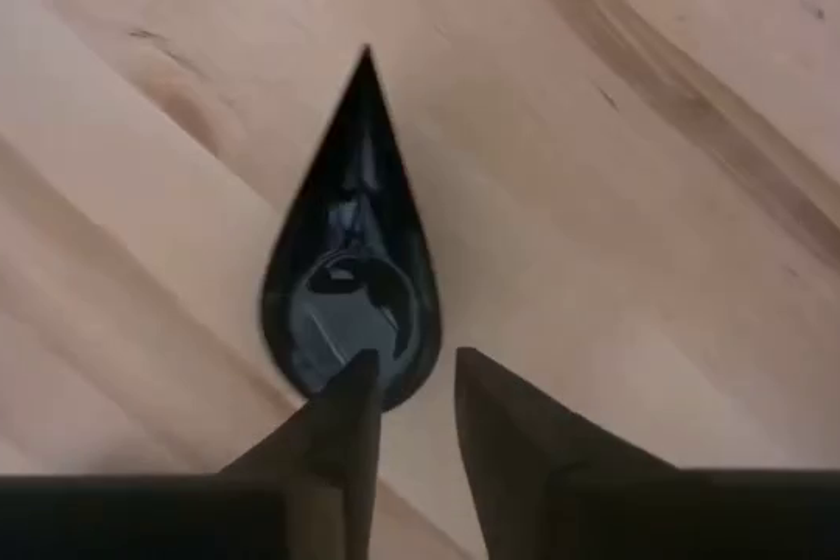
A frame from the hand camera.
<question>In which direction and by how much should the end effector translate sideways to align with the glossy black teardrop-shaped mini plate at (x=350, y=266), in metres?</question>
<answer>0.016 m to the left</answer>
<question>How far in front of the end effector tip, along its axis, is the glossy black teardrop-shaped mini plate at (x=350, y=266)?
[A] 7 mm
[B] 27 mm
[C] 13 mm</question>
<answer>[B] 27 mm</answer>
